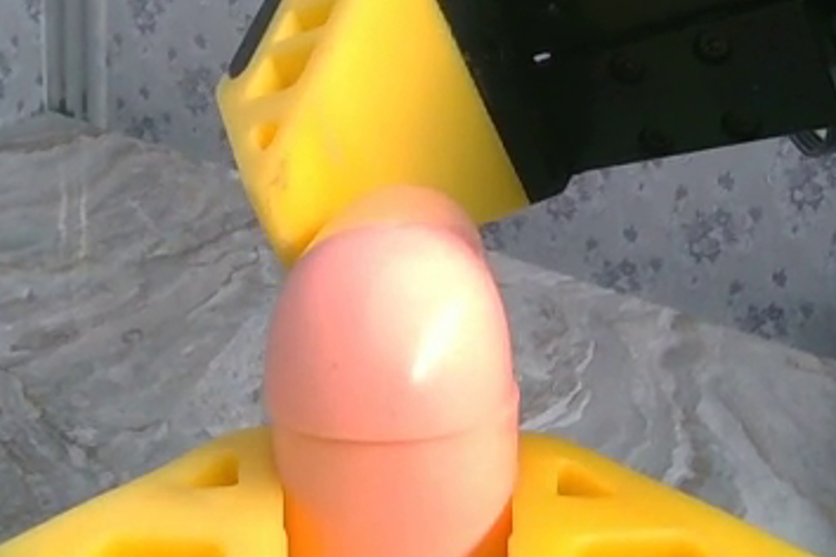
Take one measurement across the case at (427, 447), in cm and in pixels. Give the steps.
Physical span ≈ 2.1 cm
Endpoints: (278, 467), (519, 436)
Span in the image = √((519 − 278)² + (467 − 436)²) = 243 px
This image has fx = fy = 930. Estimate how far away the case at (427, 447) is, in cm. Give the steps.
Depth = focal length × physical span / span in the image = 930 × 2.1 / 243 = 8.0 cm
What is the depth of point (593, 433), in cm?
54.0
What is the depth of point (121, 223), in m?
0.687
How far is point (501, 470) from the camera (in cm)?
7.8
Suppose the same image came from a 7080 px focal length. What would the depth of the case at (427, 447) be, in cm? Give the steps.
Depth = focal length × physical span / span in the image = 7080 × 2.1 / 243 = 61.2 cm
